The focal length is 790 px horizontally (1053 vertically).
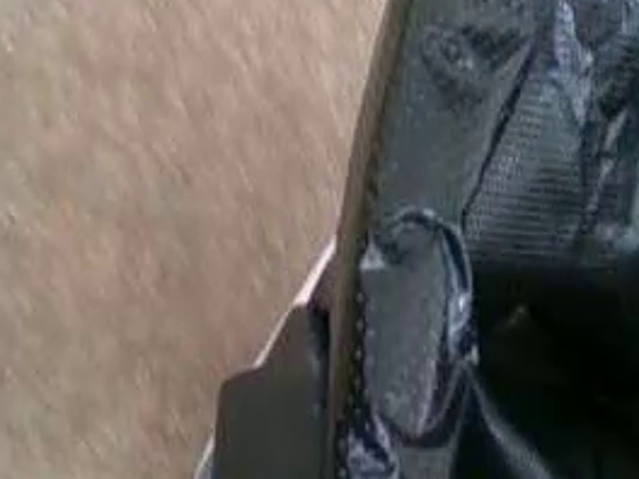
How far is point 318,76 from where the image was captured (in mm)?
392

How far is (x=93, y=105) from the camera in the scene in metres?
0.335

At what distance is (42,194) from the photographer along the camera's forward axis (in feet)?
1.039

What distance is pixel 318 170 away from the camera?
1.245 feet

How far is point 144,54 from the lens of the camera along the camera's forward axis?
1.152 feet

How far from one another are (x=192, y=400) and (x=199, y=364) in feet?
0.040

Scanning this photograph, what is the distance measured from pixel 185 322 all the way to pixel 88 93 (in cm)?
8.4

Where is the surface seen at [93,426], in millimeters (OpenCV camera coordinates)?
(-89, 55, 300)

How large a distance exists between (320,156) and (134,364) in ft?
0.400

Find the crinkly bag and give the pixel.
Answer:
[395,472]

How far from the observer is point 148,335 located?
32.0cm

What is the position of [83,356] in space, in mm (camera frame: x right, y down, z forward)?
(-94, 35, 305)

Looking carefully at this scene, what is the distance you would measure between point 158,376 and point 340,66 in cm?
15.4

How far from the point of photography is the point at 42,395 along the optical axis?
295 mm

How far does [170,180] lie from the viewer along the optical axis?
0.343 meters
